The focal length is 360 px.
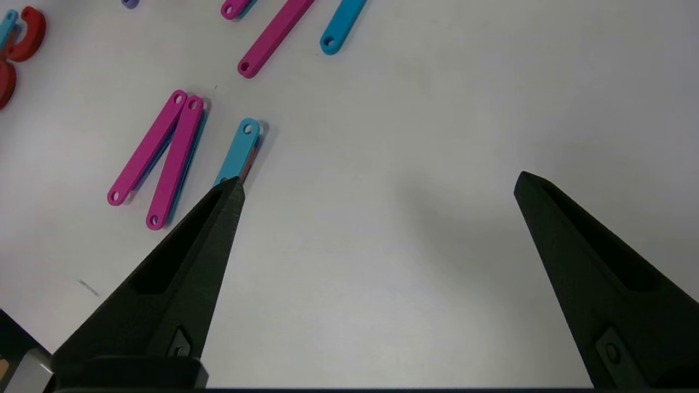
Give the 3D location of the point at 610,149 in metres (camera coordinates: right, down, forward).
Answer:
(0.170, -0.034, 0.232)

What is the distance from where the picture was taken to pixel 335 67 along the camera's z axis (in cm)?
30.5

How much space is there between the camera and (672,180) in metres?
0.219

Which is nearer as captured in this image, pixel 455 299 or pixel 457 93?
pixel 455 299

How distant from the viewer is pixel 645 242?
21.7 cm

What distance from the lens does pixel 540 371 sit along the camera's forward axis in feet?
0.720

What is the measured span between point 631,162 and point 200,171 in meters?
0.336

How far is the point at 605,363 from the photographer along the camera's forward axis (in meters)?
0.078

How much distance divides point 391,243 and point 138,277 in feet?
0.646

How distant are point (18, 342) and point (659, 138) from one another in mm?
669

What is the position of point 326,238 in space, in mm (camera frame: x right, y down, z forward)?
(-20, 29, 278)

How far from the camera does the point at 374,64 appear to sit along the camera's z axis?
0.295m

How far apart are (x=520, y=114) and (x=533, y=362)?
167mm

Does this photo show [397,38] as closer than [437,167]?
No

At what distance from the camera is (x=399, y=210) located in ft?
0.871

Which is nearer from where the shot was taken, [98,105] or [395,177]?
[395,177]

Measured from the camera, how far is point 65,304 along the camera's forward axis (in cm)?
35.1

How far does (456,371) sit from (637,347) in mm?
186

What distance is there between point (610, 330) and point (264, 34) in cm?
33.6

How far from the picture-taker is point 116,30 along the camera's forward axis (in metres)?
0.400

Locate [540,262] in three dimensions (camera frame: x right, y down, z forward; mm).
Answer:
(123, 40, 232)

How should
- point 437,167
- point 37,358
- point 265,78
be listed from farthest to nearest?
point 37,358 → point 265,78 → point 437,167

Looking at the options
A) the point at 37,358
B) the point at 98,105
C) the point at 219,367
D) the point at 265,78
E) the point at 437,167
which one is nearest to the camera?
the point at 437,167
